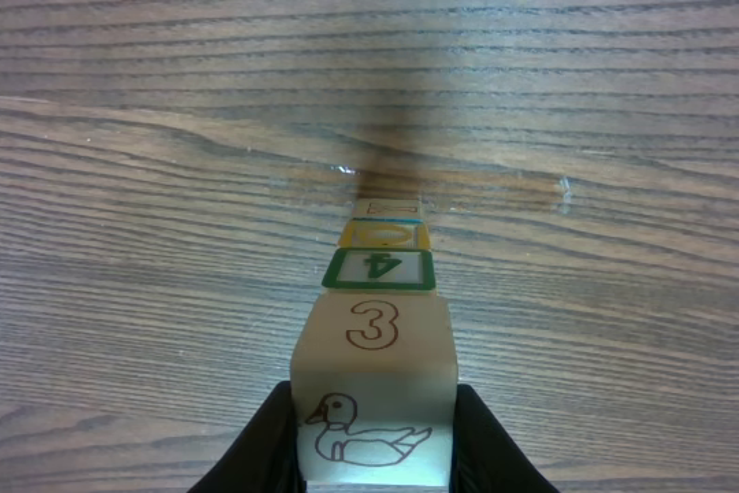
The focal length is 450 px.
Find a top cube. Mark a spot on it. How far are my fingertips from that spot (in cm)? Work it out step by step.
Where the fingertips would meet: pixel (390, 407), depth: about 9.5 cm
Top cube: pixel (375, 210), depth: about 17.1 cm
Ahead = object depth - fingertip depth = 17.1 - 9.5 = 7.6 cm
Right of the fingertips: about -0.6 cm
Down from the fingertips: about -4.8 cm
Straight-line distance = sqrt(ahead^2 + right^2 + down^2) = sqrt(7.6^2 + (-0.6)^2 + (-4.8)^2) = 9.0 cm
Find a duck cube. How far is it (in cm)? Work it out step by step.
Pixel: (372, 377)
Edges: (291, 386), (454, 391)
Apparent span = sqrt((454 - 291)^2 + (391 - 386)^2) = 163 px
True span: about 2.9 cm
Depth = focal length * true span / apparent span = 450 * 2.9 / 163 = 8.0 cm
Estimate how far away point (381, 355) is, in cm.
8.1
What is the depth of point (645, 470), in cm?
23.8
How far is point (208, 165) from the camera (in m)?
0.193
